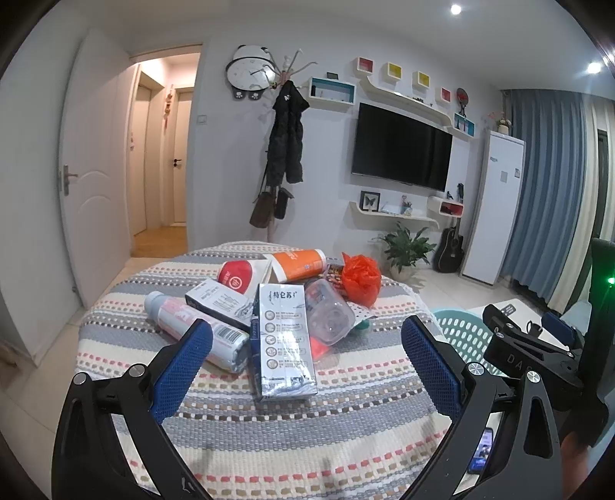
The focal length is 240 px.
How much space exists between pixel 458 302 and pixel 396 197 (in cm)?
116.6

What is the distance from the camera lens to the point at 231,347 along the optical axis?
0.758 feet

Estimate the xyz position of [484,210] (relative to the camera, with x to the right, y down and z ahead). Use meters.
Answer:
(1.943, -0.474, 2.030)

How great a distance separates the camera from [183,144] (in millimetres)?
2832

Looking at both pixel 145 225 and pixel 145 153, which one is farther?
pixel 145 225

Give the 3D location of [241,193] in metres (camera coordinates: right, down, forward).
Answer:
(-0.542, -0.496, 1.836)

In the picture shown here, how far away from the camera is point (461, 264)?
8.065 ft

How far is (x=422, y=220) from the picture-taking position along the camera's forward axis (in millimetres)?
2215

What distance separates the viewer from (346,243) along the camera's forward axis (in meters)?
2.20

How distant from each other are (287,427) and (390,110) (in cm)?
222.6

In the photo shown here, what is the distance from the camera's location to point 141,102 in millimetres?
2071

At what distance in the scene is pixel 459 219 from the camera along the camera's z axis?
91.62 inches

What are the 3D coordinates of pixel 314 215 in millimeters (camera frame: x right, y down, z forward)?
(57, -330, 2034)

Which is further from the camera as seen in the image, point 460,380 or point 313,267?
point 313,267

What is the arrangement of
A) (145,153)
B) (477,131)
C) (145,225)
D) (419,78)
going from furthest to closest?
1. (145,225)
2. (145,153)
3. (477,131)
4. (419,78)

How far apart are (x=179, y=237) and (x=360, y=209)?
7.218 feet

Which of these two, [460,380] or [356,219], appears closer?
[460,380]

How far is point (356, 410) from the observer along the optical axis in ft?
0.73

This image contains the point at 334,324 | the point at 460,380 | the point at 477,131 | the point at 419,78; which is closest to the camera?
the point at 460,380

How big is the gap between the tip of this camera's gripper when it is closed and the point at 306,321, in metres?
0.13

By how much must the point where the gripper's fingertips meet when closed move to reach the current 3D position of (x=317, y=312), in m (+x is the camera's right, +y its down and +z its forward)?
(0.011, 0.031, 0.132)

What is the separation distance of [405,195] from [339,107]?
3.428ft

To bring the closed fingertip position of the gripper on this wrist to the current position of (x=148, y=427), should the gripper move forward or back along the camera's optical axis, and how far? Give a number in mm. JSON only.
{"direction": "back", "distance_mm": 90}

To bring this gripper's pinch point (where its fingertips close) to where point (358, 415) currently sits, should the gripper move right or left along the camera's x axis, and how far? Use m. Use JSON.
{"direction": "right", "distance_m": 0.056}

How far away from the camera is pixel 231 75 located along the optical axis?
139.9cm

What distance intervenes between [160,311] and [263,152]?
1.73 meters

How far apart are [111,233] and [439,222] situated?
3.35 meters
